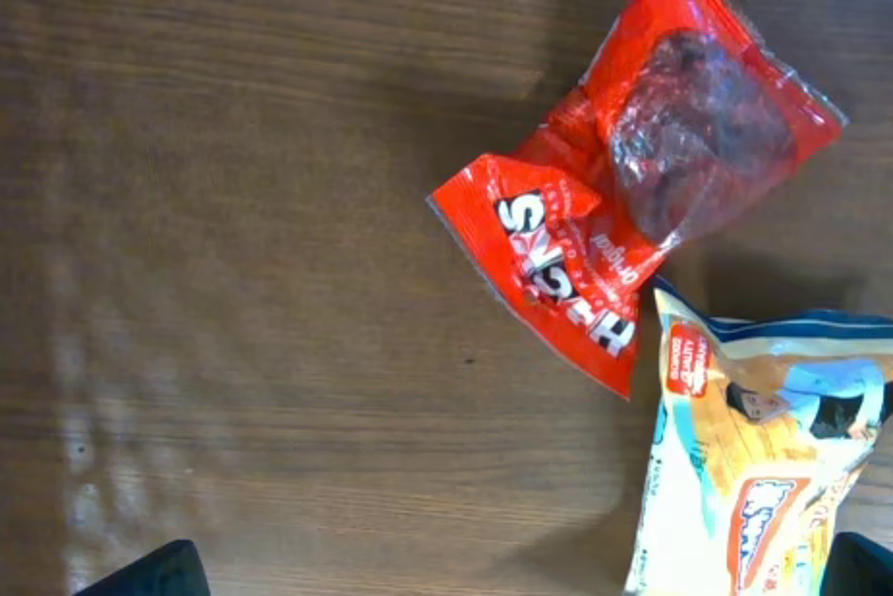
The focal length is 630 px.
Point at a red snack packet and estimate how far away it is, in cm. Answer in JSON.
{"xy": [687, 124], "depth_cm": 24.2}
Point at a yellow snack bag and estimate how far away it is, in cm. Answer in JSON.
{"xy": [785, 387], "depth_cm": 24.6}
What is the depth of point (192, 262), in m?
0.283
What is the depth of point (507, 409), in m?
0.300
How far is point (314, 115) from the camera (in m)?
0.273
